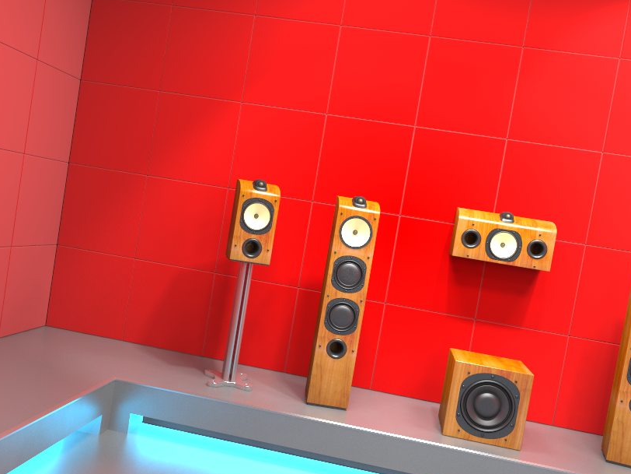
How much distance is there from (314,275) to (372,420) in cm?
96

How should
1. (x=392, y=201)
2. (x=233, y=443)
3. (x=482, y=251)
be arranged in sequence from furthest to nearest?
(x=392, y=201), (x=482, y=251), (x=233, y=443)

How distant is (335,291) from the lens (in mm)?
3363

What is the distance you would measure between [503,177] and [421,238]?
55cm

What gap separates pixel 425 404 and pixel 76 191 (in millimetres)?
2383

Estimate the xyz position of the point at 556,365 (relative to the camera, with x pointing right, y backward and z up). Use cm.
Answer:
(131, -378, -70)

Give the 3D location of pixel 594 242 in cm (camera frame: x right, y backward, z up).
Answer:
(150, -376, -3)

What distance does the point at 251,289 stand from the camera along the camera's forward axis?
3.98 m

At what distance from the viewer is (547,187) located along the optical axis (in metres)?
3.78

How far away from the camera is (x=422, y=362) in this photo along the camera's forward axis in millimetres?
3869

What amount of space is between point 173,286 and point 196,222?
15.8 inches

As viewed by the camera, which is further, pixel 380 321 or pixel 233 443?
pixel 380 321

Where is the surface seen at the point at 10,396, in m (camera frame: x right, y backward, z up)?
(-1.24, -2.75, -0.65)

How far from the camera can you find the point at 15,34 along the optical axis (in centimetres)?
338

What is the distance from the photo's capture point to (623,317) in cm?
374

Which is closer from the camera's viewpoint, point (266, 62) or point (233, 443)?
point (233, 443)

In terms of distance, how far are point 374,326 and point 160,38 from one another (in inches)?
82.0

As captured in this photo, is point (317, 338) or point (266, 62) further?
point (266, 62)

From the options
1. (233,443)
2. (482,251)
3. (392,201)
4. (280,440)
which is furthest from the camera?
(392,201)

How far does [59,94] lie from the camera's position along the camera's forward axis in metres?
3.88

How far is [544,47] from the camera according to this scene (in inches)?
149

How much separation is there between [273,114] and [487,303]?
1.60 meters

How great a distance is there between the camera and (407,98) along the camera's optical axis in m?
3.87
